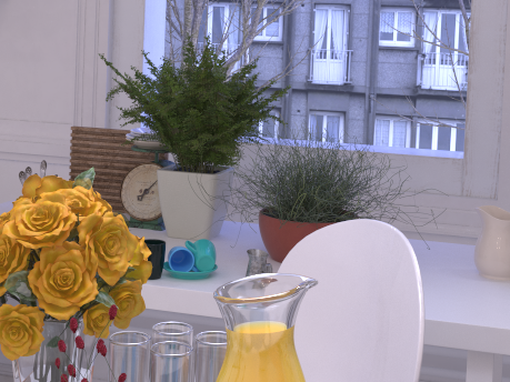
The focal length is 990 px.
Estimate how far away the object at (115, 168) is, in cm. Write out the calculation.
Edge pixels: (72, 127), (123, 212)
Actual size ≈ 28.4 cm
Apparent size = √((123 − 72)² + (212 − 127)²) = 99 px
Depth = focal length × actual size / apparent size = 990 × 28.4 / 99 = 284.0 cm
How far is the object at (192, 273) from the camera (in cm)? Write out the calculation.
Edge pixels: (164, 268), (215, 271)
Actual size ≈ 11.1 cm
Apparent size = √((215 − 164)² + (271 − 268)²) = 51 px
Depth = focal length × actual size / apparent size = 990 × 11.1 / 51 = 215.5 cm
